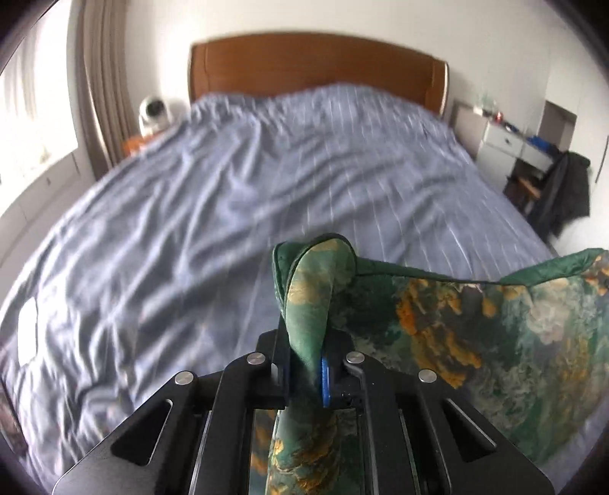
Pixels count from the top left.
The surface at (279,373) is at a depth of 6.7 cm.
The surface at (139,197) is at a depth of 42.0 cm.
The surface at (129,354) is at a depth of 19.5 cm.
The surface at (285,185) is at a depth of 47.6 cm.
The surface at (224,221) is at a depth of 37.8 cm.
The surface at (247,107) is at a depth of 98.3 cm.
